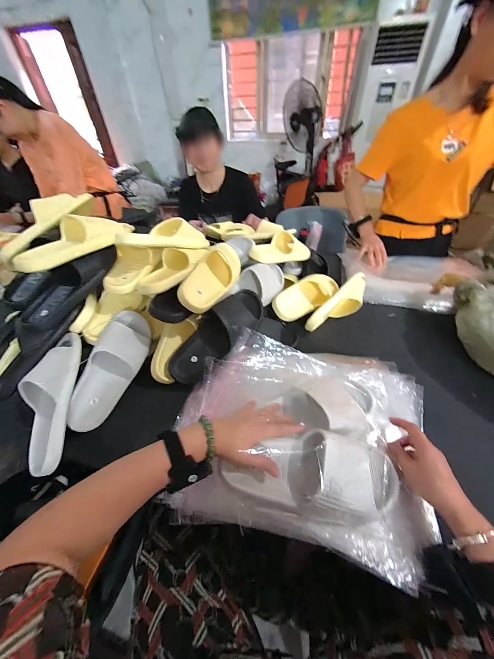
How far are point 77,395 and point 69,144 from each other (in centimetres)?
125.3

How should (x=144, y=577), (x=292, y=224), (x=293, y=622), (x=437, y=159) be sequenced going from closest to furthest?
1. (x=144, y=577)
2. (x=293, y=622)
3. (x=437, y=159)
4. (x=292, y=224)

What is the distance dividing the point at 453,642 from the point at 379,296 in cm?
73.4

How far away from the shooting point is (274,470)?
36.6 centimetres

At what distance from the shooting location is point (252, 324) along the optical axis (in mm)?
598

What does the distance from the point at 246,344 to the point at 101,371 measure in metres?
0.32

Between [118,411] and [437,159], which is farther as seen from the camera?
[437,159]

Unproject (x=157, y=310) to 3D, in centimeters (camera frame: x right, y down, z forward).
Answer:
(-19.4, -4.0, 51.0)

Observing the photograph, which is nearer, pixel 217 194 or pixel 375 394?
pixel 375 394

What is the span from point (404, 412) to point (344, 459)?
0.19m

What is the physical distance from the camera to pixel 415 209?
0.85 m

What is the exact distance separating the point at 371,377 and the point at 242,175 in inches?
42.36

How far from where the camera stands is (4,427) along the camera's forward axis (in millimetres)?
705

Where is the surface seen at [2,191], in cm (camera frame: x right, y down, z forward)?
(-180.1, -101.7, 173.9)

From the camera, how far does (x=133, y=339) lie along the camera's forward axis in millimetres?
544

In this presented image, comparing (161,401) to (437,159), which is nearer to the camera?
(161,401)

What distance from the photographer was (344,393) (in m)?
0.48

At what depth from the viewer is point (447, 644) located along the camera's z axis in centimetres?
37.9

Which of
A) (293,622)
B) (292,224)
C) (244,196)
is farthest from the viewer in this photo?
(292,224)

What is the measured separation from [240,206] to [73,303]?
0.95 meters

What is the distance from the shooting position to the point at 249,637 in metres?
0.43

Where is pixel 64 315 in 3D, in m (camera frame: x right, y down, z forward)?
(-0.383, -0.028, 0.495)

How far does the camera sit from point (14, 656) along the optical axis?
162mm
